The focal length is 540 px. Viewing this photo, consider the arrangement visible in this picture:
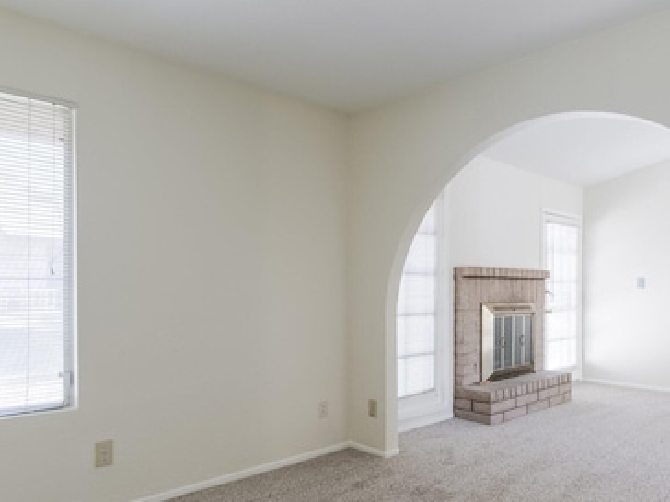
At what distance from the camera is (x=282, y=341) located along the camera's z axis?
3589 millimetres

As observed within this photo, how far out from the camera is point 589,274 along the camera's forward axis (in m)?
6.62

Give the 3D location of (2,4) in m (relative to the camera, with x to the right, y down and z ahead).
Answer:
(-1.45, -1.08, 2.71)

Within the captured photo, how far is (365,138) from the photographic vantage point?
12.8 ft

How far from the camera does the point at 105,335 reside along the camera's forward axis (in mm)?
2892

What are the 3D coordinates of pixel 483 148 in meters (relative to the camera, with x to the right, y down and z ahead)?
(0.90, -0.61, 3.19)

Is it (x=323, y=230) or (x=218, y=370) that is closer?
(x=218, y=370)

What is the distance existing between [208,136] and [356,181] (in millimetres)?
1086

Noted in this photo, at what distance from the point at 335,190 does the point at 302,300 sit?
2.76ft

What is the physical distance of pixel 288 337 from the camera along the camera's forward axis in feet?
11.9

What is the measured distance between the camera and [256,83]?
138 inches

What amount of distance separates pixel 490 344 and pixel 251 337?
2.59m

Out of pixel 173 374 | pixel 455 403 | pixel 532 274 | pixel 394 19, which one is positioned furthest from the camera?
pixel 532 274

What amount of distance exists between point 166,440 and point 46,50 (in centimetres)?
204

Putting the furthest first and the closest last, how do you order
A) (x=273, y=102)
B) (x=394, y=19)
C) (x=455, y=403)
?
1. (x=455, y=403)
2. (x=273, y=102)
3. (x=394, y=19)

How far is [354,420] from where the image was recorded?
3.85 m

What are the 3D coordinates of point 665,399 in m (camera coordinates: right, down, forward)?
(3.46, 1.56, 5.17)

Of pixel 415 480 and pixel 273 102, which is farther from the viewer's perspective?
pixel 273 102

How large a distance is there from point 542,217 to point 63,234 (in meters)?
4.89

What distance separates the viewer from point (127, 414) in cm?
293

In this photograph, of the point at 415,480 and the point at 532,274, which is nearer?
the point at 415,480

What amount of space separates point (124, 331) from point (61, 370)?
33 cm

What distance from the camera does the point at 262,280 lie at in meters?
3.51
